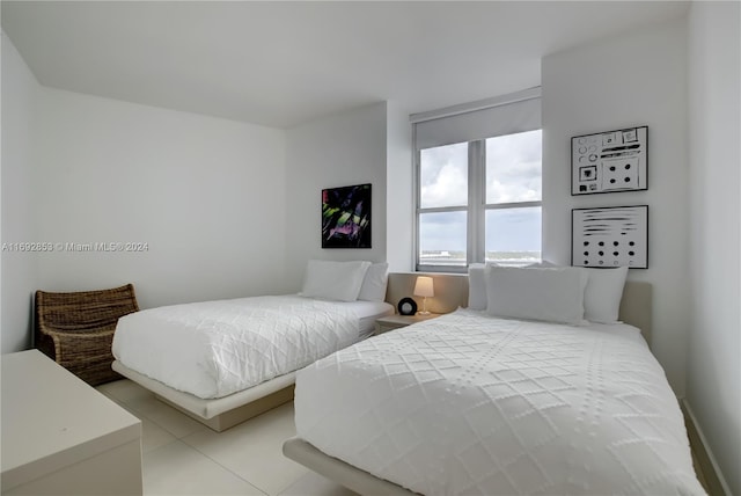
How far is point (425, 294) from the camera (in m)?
3.516
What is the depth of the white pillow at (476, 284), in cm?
299.4
